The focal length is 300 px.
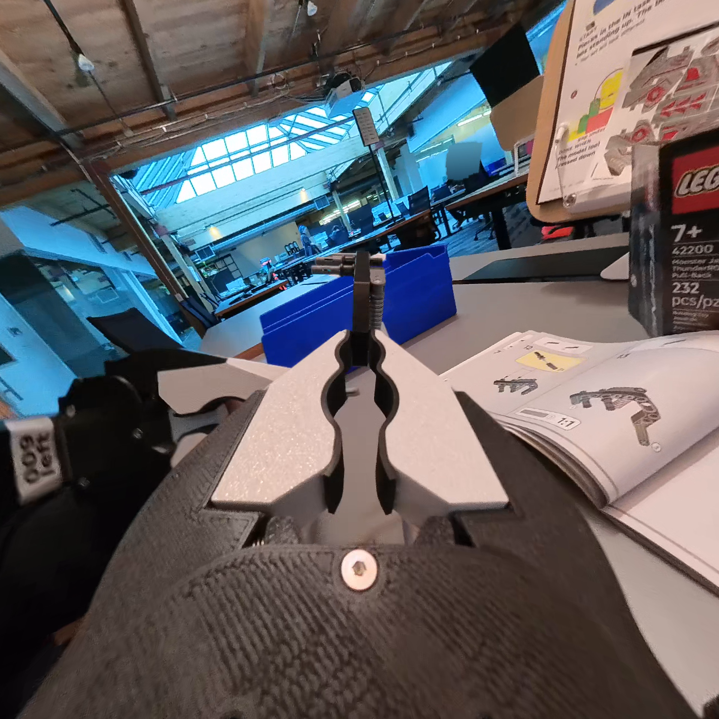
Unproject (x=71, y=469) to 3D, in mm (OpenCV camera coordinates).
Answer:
(-161, 61, 168)

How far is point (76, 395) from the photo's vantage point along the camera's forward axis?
17.0 cm

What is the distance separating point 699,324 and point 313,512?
0.258 metres

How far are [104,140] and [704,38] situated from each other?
5.646 m

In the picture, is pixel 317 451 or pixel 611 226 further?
pixel 611 226

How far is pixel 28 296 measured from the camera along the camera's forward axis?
161.27 inches

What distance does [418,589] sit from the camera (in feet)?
0.155

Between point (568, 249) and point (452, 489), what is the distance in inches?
22.98

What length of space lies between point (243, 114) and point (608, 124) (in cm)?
565.6

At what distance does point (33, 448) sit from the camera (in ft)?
0.497

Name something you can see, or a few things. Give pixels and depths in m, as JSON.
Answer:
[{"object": "blue bin", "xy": [412, 284], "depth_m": 0.407}, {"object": "black lego assembly", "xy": [361, 288], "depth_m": 0.145}, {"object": "black lego box", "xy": [685, 249], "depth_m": 0.176}, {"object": "grey table", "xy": [506, 307], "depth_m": 0.405}, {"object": "open instruction booklet", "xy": [583, 389], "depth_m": 0.189}, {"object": "printed sheet", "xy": [583, 117], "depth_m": 0.308}]

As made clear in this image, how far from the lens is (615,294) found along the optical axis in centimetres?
32.2

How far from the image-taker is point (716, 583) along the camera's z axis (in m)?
0.112

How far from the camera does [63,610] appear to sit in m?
0.244

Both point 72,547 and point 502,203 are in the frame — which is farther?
point 502,203

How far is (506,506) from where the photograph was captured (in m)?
0.063

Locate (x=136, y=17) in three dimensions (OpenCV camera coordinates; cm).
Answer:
(-192.3, -295.0, 260.1)

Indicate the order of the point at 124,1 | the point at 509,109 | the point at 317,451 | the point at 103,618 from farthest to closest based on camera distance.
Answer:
1. the point at 124,1
2. the point at 509,109
3. the point at 317,451
4. the point at 103,618
